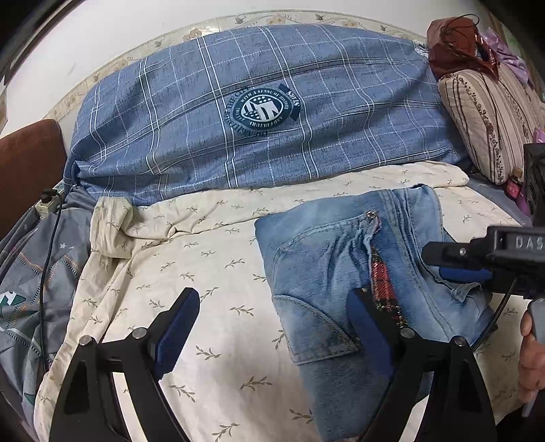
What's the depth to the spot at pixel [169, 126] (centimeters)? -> 37.6 centimeters
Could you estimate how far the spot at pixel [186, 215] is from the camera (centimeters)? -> 37.3 centimeters
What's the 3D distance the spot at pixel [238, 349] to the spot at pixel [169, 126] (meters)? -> 0.443 meters
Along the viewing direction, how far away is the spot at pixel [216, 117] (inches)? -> 14.8 inches
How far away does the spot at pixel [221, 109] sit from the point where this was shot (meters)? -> 0.377 meters
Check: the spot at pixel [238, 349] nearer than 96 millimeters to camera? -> no
